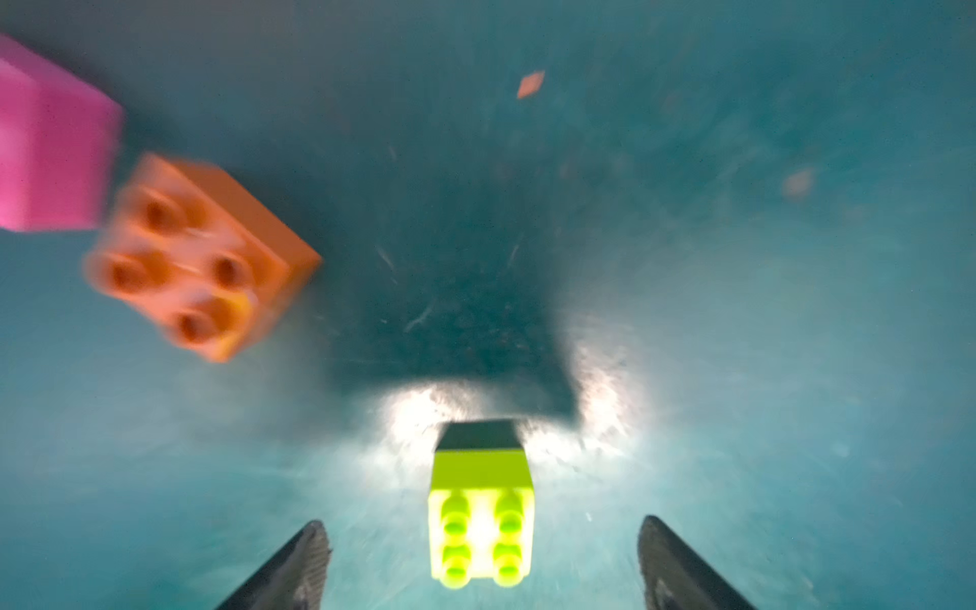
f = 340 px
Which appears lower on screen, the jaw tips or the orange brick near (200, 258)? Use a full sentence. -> In the frame, the jaw tips appear lower than the orange brick near (200, 258).
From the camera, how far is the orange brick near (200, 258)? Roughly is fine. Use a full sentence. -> The depth at the orange brick near (200, 258) is 8 cm.
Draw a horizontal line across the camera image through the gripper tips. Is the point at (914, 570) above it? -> No.
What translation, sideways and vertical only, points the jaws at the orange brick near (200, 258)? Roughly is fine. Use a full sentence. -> The in-plane displacement between the gripper axis and the orange brick near (200, 258) amounts to 7 cm to the left and 6 cm up.
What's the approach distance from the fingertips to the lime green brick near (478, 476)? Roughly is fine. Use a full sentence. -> Only counting the approach direction, the lime green brick near (478, 476) is forward of the fingertip plane by 1 cm.
